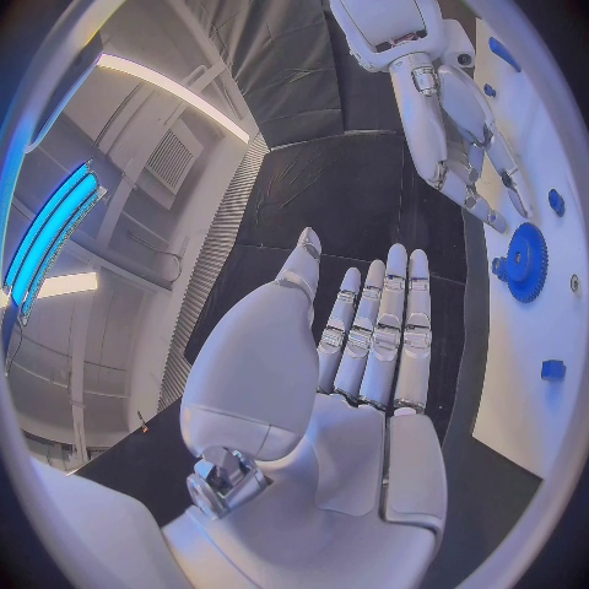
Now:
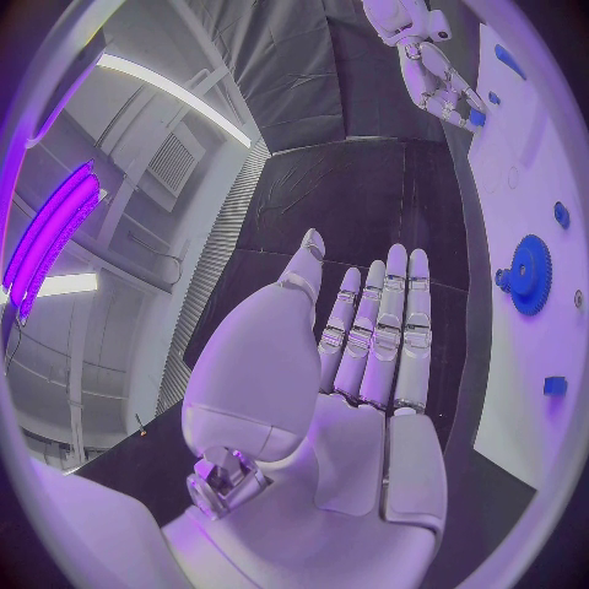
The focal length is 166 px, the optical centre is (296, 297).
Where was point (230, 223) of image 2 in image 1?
[229, 219]
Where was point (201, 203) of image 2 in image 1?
[200, 199]
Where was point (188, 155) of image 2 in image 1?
[186, 152]
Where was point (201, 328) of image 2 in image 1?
[202, 324]
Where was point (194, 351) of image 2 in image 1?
[194, 347]
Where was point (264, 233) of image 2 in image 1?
[263, 228]
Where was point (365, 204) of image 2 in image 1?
[363, 198]
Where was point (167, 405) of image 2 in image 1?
[168, 401]
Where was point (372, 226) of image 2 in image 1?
[371, 220]
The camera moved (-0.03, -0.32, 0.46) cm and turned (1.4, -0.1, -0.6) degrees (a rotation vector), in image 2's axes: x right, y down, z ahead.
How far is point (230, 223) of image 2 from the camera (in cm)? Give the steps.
Match in image 1: (229, 219)
Lens distortion: too large to triangulate
Depth ≈ 127.0 cm
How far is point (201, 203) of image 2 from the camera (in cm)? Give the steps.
Match in image 1: (200, 199)
Lens distortion: too large to triangulate
Depth ≈ 149.8 cm
